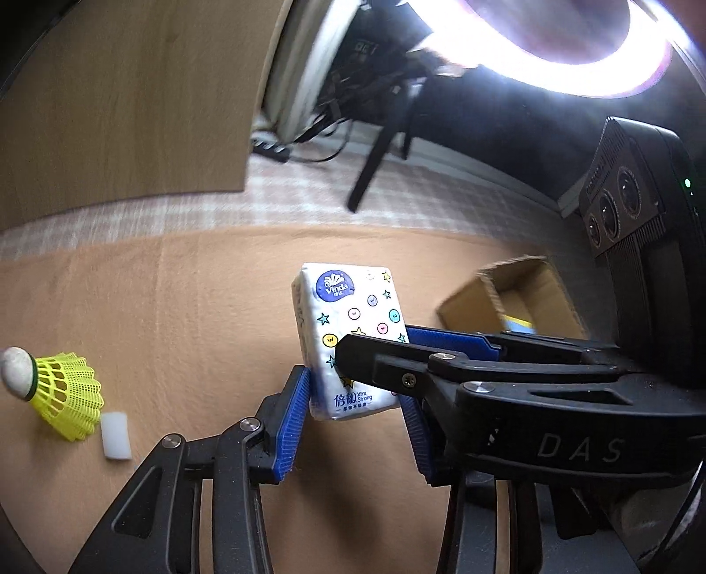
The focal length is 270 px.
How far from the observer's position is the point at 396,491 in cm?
16.7

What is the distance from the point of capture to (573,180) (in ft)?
1.739

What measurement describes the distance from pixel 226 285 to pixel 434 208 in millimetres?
292

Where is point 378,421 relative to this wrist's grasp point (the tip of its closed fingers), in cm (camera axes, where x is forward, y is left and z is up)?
(6.1, -2.0, -5.9)

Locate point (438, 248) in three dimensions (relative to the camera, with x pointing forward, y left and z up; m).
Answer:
(0.306, -0.101, 0.058)

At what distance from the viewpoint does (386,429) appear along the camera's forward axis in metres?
0.190

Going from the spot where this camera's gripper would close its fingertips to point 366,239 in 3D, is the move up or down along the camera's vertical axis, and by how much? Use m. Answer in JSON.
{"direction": "up", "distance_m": 0.095}

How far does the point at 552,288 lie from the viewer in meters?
0.289

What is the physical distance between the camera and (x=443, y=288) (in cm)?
27.7

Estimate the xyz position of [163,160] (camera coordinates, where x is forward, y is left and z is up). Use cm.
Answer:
(20.6, 19.8, 14.3)

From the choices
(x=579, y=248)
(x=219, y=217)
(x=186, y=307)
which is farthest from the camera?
(x=579, y=248)

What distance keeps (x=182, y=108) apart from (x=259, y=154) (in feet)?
0.489

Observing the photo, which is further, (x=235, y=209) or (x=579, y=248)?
(x=579, y=248)

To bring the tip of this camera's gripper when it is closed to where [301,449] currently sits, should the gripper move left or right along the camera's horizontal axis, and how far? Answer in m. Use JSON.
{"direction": "left", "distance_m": 0.036}

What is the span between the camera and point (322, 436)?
0.176 meters

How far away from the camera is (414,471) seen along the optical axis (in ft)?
0.585

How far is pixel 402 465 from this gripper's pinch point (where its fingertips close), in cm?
11.3

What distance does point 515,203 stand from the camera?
0.489m

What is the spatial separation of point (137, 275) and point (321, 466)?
0.713ft

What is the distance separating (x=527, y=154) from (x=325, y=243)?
0.526 m

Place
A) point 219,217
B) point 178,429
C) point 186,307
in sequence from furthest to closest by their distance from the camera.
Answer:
point 219,217, point 186,307, point 178,429

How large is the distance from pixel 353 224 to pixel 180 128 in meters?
0.213

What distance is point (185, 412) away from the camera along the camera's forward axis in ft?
0.501

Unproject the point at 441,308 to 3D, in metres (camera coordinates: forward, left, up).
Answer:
(0.258, -0.088, -0.010)

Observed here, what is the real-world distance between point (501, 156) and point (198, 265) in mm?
575

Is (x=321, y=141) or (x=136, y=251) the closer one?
(x=136, y=251)

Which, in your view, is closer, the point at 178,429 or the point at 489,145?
the point at 178,429
